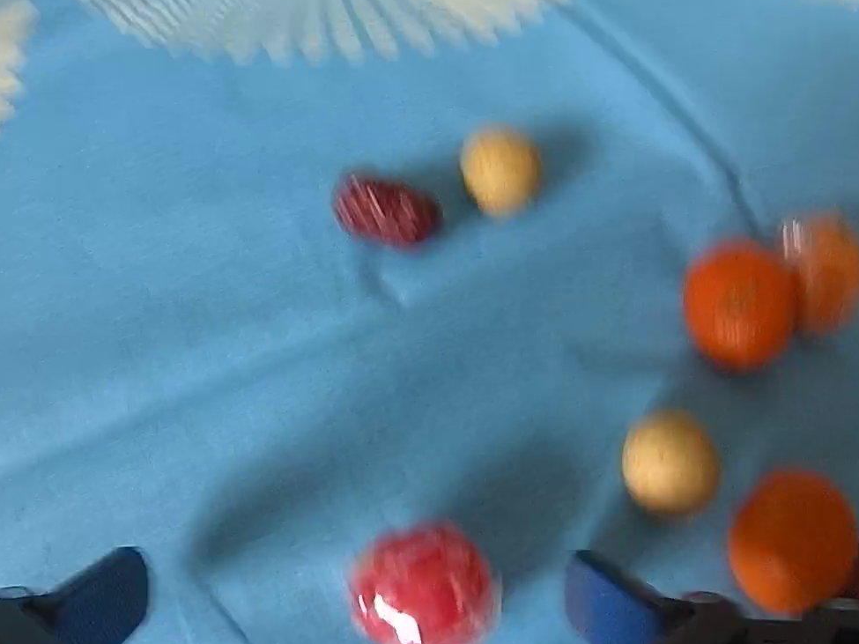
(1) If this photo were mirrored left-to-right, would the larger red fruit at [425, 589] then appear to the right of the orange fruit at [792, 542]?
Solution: Yes
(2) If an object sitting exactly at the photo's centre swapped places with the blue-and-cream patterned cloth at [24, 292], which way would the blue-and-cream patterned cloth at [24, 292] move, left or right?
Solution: Right
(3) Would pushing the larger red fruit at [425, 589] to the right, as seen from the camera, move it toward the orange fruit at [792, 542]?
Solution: Yes
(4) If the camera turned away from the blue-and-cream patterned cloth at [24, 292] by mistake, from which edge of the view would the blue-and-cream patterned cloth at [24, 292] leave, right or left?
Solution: Left
